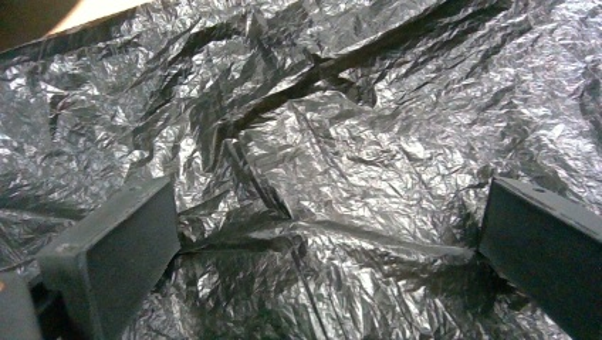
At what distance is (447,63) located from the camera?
0.406 ft

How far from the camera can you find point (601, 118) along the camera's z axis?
10.4 cm

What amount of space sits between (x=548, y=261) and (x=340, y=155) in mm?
61

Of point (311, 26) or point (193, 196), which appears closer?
point (193, 196)

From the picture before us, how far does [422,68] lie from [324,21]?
0.155ft

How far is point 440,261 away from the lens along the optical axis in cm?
9.1

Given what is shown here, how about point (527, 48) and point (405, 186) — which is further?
point (527, 48)

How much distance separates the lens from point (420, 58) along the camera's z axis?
12.4 centimetres

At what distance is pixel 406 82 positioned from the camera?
0.390 feet

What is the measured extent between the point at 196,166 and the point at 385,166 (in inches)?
2.44

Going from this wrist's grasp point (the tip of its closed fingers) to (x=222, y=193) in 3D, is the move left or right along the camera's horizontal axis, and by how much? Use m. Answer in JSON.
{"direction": "left", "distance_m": 0.034}

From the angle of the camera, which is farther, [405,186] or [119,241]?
[405,186]

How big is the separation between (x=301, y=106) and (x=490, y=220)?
7.0 centimetres

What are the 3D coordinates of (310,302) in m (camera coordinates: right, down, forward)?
(0.003, 0.038, 0.087)

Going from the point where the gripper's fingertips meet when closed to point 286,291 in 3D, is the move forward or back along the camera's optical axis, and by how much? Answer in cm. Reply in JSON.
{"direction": "back", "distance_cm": 2.4}

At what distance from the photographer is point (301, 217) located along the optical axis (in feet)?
0.317

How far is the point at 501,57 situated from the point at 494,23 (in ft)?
0.061

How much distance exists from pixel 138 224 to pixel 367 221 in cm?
6.3

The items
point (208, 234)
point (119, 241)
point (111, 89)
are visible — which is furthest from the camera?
point (111, 89)

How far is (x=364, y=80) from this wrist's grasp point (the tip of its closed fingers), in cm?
4.5

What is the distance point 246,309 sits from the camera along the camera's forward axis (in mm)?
87

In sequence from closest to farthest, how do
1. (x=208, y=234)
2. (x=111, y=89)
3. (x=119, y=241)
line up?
(x=119, y=241) → (x=208, y=234) → (x=111, y=89)

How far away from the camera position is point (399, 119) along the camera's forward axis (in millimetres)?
111

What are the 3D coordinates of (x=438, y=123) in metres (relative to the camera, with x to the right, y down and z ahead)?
(0.049, -0.016, 0.110)

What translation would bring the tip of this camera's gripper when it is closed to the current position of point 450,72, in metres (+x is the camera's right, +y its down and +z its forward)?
(0.051, -0.045, 0.009)

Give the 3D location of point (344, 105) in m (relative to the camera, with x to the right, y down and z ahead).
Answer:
(0.016, -0.024, 0.114)

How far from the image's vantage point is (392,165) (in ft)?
0.333
